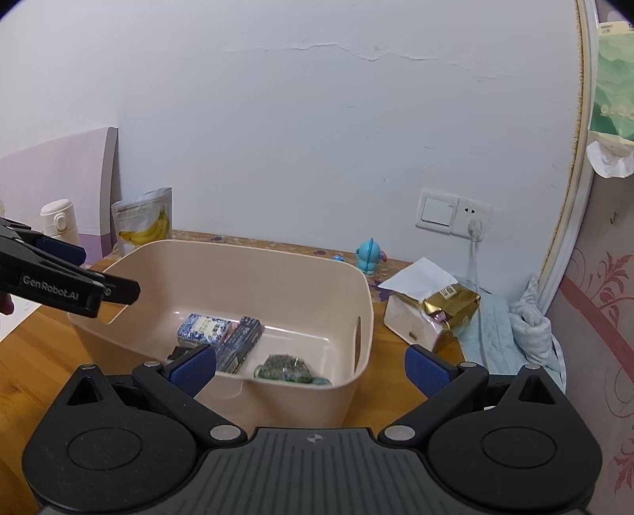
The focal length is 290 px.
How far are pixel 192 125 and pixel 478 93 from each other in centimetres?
65.1

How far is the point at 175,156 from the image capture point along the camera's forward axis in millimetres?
630

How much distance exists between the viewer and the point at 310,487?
42 millimetres

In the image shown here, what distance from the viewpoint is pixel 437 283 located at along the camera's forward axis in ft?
1.442

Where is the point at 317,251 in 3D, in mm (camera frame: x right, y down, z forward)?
(6, -63, 674)

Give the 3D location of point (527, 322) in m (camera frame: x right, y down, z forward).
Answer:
(0.450, 0.093, 0.505)

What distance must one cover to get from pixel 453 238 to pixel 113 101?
0.965m

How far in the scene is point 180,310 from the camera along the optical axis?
1.372 feet

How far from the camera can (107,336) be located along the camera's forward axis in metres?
0.284

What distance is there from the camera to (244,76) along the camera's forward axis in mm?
524

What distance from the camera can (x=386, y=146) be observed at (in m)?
0.567

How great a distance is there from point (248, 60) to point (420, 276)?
1.870 ft

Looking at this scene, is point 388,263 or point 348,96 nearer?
point 348,96

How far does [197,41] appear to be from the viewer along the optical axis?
0.482 meters

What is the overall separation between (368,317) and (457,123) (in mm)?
506

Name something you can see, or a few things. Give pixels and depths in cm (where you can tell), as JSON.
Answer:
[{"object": "blue figurine", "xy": [369, 256], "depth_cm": 57.6}, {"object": "wooden tabletop", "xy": [36, 349]}]

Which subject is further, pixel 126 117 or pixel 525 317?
pixel 126 117
